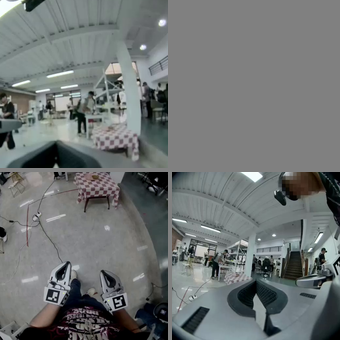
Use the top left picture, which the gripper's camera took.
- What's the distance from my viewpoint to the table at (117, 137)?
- Approximately 103.1 cm.
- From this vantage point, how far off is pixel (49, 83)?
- Approximately 510.6 cm.
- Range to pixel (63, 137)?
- Approximately 246.2 cm.
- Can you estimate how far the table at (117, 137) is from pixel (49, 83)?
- Approximately 501.0 cm.
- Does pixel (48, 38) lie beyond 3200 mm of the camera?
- No.
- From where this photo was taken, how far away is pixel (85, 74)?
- Approximately 516.4 cm.
